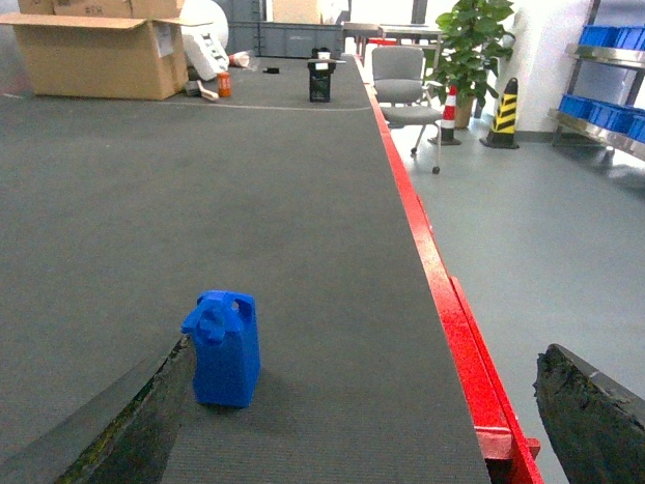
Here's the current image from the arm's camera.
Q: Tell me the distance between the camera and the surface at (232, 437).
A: 314 millimeters.
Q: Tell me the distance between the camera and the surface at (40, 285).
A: 487 millimeters.
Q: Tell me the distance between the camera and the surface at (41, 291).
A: 475 millimeters.
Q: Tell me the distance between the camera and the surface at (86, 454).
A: 62 millimeters.
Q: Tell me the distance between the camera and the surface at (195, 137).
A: 1057 millimeters.
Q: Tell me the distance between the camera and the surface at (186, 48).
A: 1730 millimeters.
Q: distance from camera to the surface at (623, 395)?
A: 77 millimeters.
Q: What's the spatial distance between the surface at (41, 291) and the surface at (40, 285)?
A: 17 millimeters.
